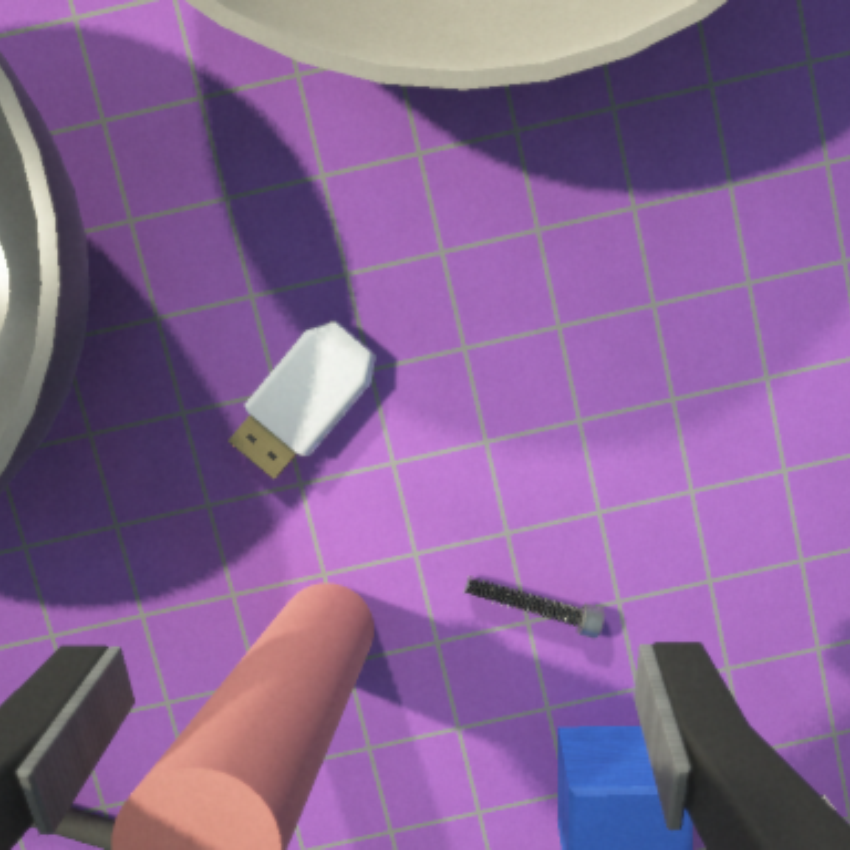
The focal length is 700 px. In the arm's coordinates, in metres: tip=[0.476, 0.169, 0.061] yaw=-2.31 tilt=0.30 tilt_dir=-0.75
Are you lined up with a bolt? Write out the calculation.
Bolt: at (538, 607)
Spot straight below the gripper: (420, 561)
Error right in the picture ~ 0.029 m
Error up in the picture ~ -0.010 m
Picture right, in the arm's axes = (cos(yaw), sin(yaw)) = (cos(-2.31), sin(-2.31)) = (-0.674, -0.739)
Picture up, in the arm's axes = (-sin(yaw), cos(yaw)) = (0.739, -0.674)
Move = error right * picture right + error up * picture up = 0.029 * (-0.674, -0.739) + (-0.010) * (0.739, -0.674) = (-0.027, -0.015) m
Goal = tip + move = (0.476, 0.169) + (-0.027, -0.015) = (0.449, 0.154) m
Distance to move = sqrt((-0.027)**2 + (-0.015)**2) = 0.031 m
Lined up (within 0.02 m)? 0.031 >= 0.02, so no
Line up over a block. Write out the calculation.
Block: at (612, 793)
Spot straight below the gripper: (420, 561)
Error right in the picture ~ 0.044 m
Error up in the picture ~ -0.044 m
Picture right, in the arm's axes = (cos(yaw), sin(yaw)) = (cos(-2.31), sin(-2.31)) = (-0.674, -0.739)
Picture up, in the arm's axes = (-sin(yaw), cos(yaw)) = (0.739, -0.674)
Move = error right * picture right + error up * picture up = 0.044 * (-0.674, -0.739) + (-0.044) * (0.739, -0.674) = (-0.062, -0.003) m
Goal = tip + move = (0.476, 0.169) + (-0.062, -0.003) = (0.414, 0.166) m
Distance to move = sqrt((-0.062)**2 + (-0.003)**2) = 0.062 m
Lined up to begin with (within 0.02 m)? 0.062 >= 0.02, so no
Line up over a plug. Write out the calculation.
Plug: at (304, 397)
Spot straight below the gripper: (420, 561)
Error right in the picture ~ -0.026 m
Error up in the picture ~ 0.042 m
Picture right, in the arm's axes = (cos(yaw), sin(yaw)) = (cos(-2.31), sin(-2.31)) = (-0.674, -0.739)
Picture up, in the arm's axes = (-sin(yaw), cos(yaw)) = (0.739, -0.674)
Move = error right * picture right + error up * picture up = -0.026 * (-0.674, -0.739) + 0.042 * (0.739, -0.674) = (0.049, -0.009) m
Goal = tip + move = (0.476, 0.169) + (0.049, -0.009) = (0.525, 0.160) m
Distance to move = sqrt(0.049**2 + (-0.009)**2) = 0.050 m
Lined up to begin with (within 0.02 m)? 0.050 >= 0.02, so no
